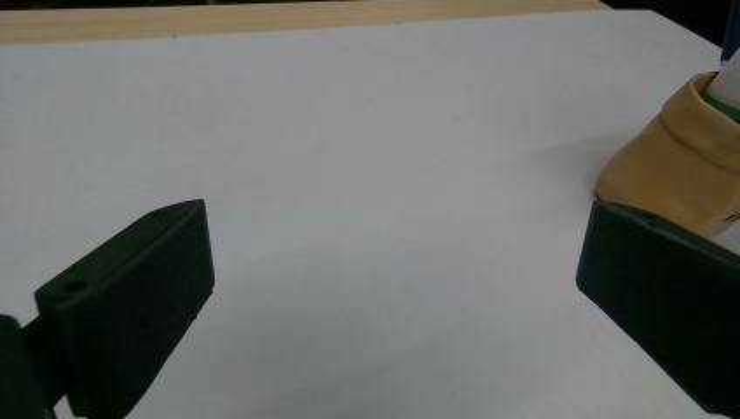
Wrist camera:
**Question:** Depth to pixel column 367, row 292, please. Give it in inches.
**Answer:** That's 7.0 in.

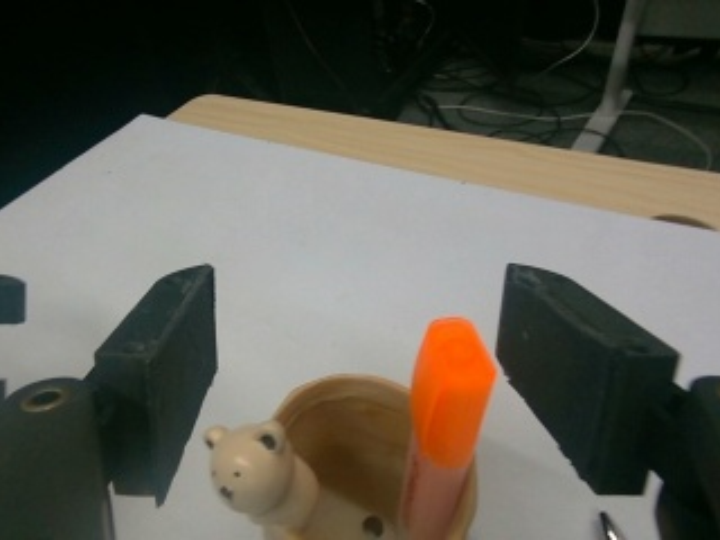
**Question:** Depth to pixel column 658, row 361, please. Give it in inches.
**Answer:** That's 2.9 in.

